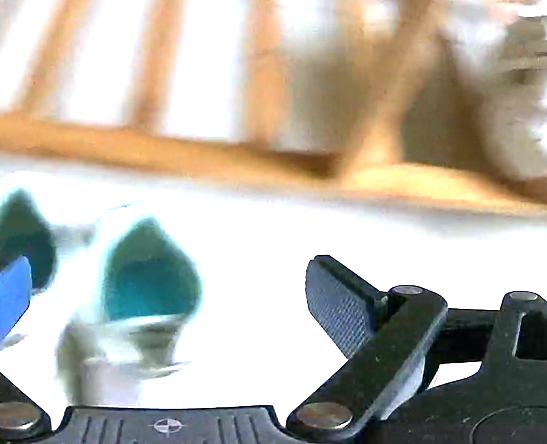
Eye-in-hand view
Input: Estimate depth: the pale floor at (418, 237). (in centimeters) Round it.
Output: approximately 34 centimetres
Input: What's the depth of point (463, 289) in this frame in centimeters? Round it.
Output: approximately 33 centimetres
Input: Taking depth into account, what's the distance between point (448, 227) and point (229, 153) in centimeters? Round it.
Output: approximately 16 centimetres
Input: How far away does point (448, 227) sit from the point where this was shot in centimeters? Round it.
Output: approximately 35 centimetres
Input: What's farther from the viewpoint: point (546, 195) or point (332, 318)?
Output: point (546, 195)
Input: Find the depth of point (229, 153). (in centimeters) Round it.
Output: approximately 28 centimetres
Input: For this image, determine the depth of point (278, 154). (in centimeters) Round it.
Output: approximately 29 centimetres
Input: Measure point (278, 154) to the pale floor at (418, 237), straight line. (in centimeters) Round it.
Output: approximately 12 centimetres
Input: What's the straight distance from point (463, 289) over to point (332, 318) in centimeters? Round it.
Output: approximately 23 centimetres
